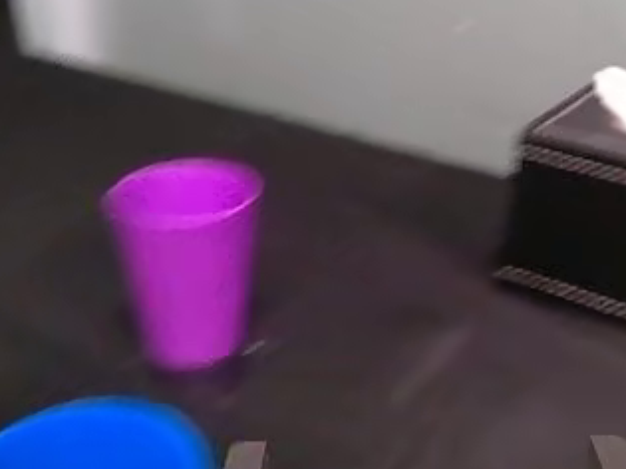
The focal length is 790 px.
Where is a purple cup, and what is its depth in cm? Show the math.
Position in the image: (179, 203)
Edge pixels: (173, 161), (230, 355)
Apparent span = sqrt((230 - 173)^2 + (355 - 161)^2) = 202 px
Actual span: about 9.8 cm
Distance from the camera = focal length * actual span / apparent span = 790 * 9.8 / 202 = 38.3 cm
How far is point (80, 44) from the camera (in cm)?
119.3
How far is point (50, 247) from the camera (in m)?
0.461
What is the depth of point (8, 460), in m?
0.213
